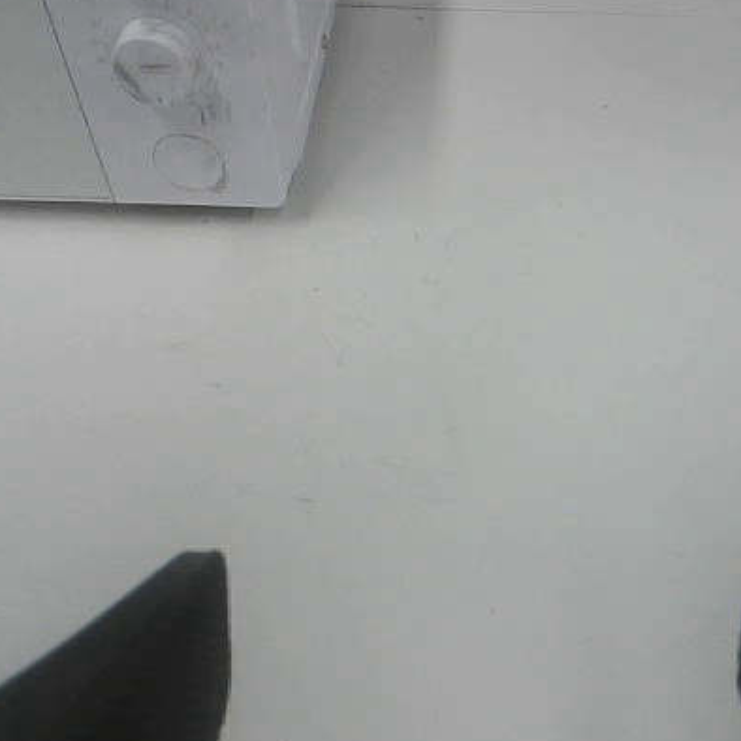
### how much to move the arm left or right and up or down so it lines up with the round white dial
left by 142 mm, then up by 53 mm

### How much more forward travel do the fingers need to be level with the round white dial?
353 mm

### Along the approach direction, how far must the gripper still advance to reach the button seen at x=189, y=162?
401 mm

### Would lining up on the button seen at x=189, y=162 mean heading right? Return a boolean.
false

